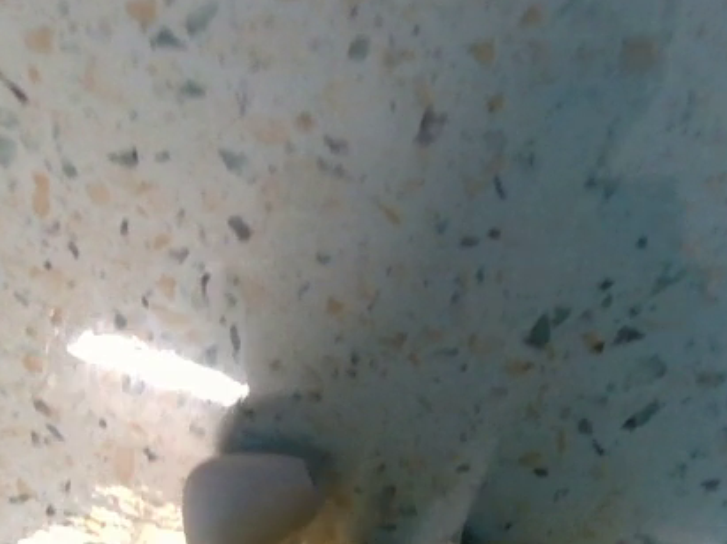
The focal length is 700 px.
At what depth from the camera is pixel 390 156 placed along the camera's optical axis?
0.071 m

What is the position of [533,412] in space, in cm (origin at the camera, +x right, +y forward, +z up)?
(2.0, 7.9, -1.6)

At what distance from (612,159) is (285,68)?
0.033 metres

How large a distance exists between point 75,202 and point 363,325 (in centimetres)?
3.4

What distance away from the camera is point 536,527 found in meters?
0.085

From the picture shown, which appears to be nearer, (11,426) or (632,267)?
(632,267)

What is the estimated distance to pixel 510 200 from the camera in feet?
0.232

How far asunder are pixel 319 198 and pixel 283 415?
28mm

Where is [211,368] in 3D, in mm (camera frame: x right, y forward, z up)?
(-18, 84, -12)

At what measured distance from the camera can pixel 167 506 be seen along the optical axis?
93 mm

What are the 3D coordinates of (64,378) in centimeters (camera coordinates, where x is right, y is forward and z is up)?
(-3.7, 8.7, -1.3)

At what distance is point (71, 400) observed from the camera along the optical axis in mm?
89

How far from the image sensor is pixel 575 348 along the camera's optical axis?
0.248 feet

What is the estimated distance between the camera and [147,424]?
0.088m

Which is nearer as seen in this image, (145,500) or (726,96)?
(726,96)

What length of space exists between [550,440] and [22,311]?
0.213 ft

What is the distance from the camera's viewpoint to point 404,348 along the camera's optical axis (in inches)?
3.10

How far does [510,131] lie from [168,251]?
0.129 feet

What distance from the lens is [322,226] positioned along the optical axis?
75 millimetres

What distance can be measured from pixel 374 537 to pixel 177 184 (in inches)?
2.02
